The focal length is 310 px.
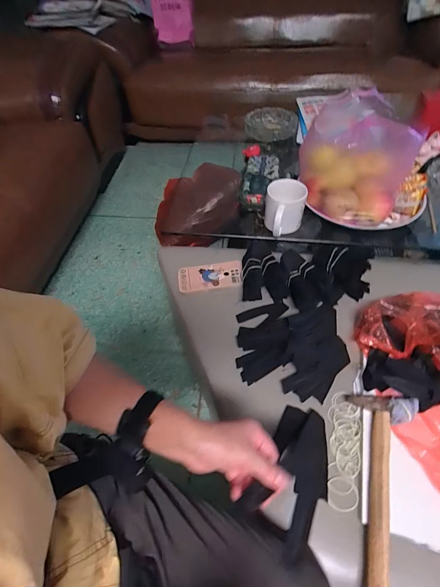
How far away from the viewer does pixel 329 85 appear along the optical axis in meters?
1.541

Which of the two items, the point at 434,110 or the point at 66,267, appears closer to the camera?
the point at 434,110

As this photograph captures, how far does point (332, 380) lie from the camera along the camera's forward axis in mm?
565

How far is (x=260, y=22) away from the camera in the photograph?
1675 millimetres

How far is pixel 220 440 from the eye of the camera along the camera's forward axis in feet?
1.109

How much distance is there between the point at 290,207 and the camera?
2.324 feet

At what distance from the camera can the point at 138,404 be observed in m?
0.358

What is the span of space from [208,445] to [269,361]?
283 mm

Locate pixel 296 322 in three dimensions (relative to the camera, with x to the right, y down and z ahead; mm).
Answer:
(152, 58, 618)

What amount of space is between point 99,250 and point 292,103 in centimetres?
123.7

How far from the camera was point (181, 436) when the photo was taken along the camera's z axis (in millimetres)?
342

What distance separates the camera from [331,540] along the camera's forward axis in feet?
1.441

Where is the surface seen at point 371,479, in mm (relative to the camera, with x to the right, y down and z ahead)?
(230, 281, 463)

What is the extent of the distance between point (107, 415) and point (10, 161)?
1106 mm

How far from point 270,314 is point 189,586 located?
0.455 meters

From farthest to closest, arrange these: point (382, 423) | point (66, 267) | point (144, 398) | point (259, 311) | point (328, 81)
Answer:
1. point (328, 81)
2. point (66, 267)
3. point (259, 311)
4. point (382, 423)
5. point (144, 398)

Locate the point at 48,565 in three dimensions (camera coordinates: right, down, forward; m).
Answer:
(-0.171, 0.273, 0.302)

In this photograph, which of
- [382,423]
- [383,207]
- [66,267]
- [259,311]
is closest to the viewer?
[382,423]

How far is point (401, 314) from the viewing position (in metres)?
0.592

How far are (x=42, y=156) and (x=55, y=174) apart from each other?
0.101m

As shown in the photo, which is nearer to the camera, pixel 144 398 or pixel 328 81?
pixel 144 398

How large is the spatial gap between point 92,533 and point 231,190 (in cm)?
100.4

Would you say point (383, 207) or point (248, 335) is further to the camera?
point (383, 207)
